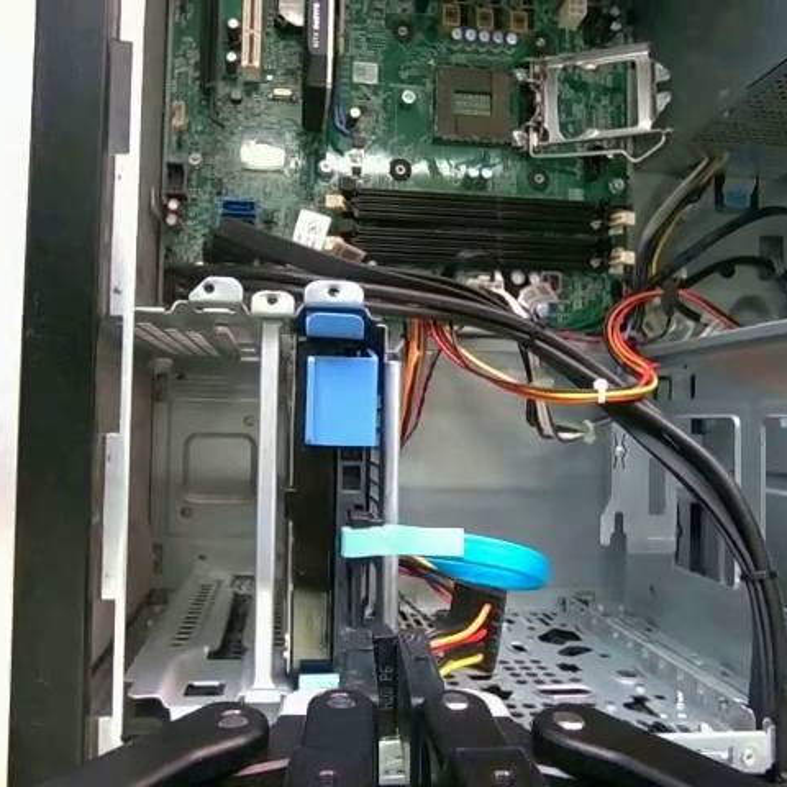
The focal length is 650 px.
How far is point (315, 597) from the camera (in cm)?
19.2
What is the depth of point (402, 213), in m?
0.33
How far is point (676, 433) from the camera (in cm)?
24.9
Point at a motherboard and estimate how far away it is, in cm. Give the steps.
Location: (369, 118)
Endpoints: (166, 162), (630, 162)
Size in the image = 630 - 166 = 464 px
Actual size ≈ 24.3 cm
Depth = focal length × actual size / size in the image = 650 × 24.3 / 464 = 34.0 cm
